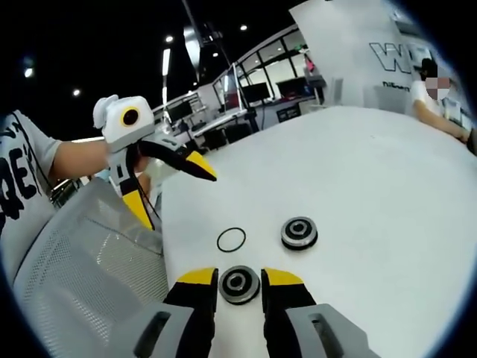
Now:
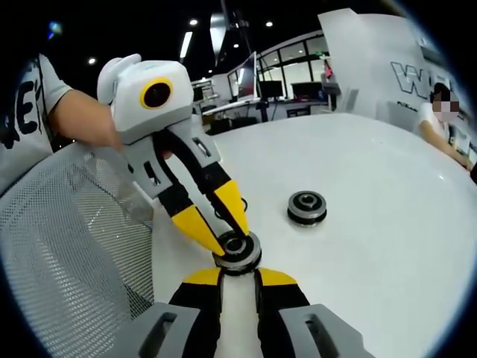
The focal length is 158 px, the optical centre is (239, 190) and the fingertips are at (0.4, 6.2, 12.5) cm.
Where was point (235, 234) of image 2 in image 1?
[236, 270]
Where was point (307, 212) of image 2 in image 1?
[299, 241]
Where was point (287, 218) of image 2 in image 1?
[282, 244]
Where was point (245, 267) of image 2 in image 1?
[247, 300]
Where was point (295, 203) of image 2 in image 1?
[287, 233]
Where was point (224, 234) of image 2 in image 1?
[227, 271]
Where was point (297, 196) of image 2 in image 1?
[288, 225]
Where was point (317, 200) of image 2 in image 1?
[307, 226]
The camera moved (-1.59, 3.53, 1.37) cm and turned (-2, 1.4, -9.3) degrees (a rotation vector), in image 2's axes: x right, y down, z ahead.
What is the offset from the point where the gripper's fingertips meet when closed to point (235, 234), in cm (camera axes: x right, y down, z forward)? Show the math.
Match in image 1: (236, 270)
Lens distortion: too large to triangulate
Depth by eye ≈ 13.4 cm
Right of the camera = (x − centre x) × depth / focal length = (235 − 239) × 13.4 / 158 = -0.3 cm
Down from the camera = (y − centre y) × depth / focal length = (234 − 190) × 13.4 / 158 = 3.7 cm
From the fingertips = (right, down, depth) − fingertips = (-0.3, 3.7, 13.4) − (0.4, 6.2, 12.5) = (-0.7, -2.5, 0.9) cm
Would closing now pinch that exact spot? no
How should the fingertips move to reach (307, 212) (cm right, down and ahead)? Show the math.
Match in image 1: (299, 241)
Lens distortion: too large to triangulate
Depth by eye ≈ 14.3 cm
Right of the camera ≈ 6.6 cm
Down from the camera ≈ 2.2 cm
From the fingertips = (right, down, depth) − fingertips = (6.6, 2.2, 14.3) − (0.4, 6.2, 12.5) = (6.2, -4.0, 1.8) cm
Would closing now pinch that exact spot? no
